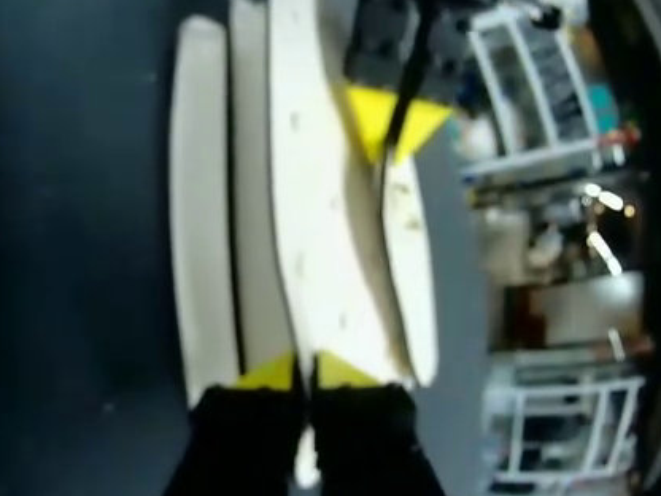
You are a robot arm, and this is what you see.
nearest to cam (the point at (563, 69)|the point at (595, 228))	The point at (563, 69)
range to the point at (509, 272)	12.5 feet
the point at (593, 223) range from camera	9.8 feet
more distant of the point at (499, 48) / the point at (107, 132)	The point at (499, 48)
